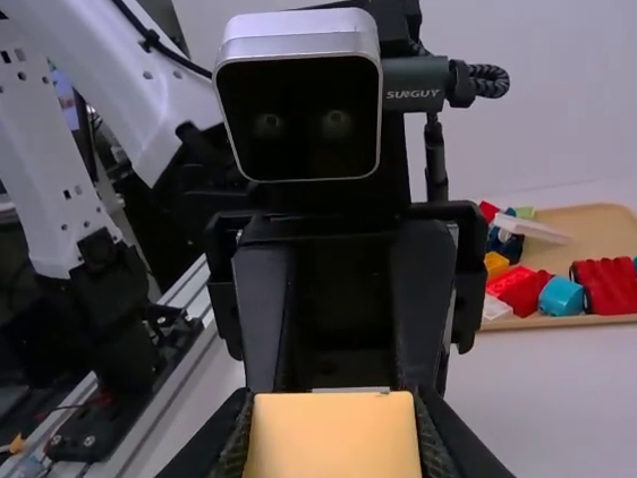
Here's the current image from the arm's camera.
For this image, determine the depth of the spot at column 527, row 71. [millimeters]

About 668 millimetres.

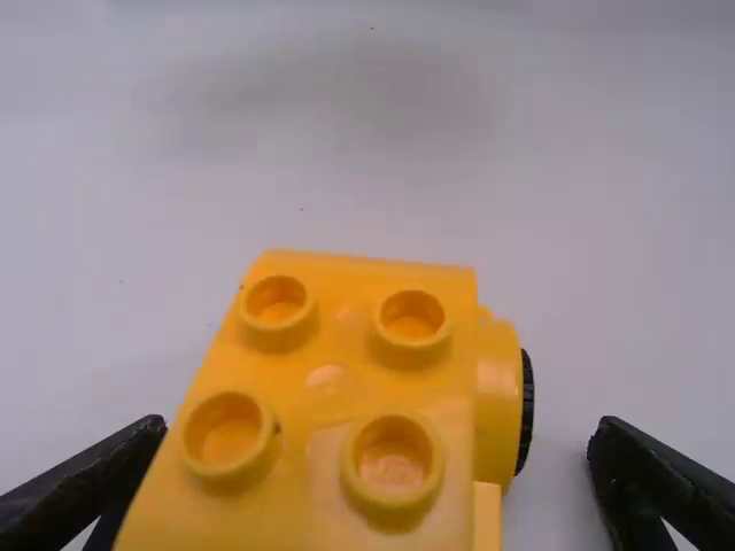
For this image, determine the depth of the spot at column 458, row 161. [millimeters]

About 181 millimetres.

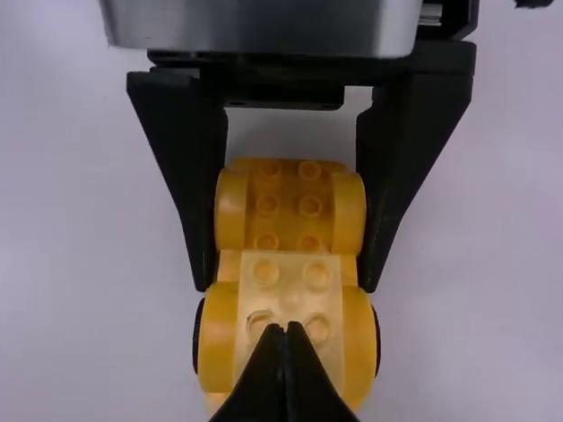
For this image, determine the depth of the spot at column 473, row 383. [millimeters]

About 131 millimetres.

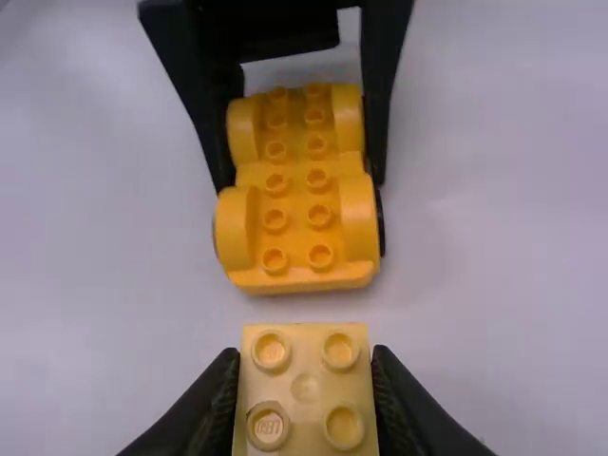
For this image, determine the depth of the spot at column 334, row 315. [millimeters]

About 139 millimetres.

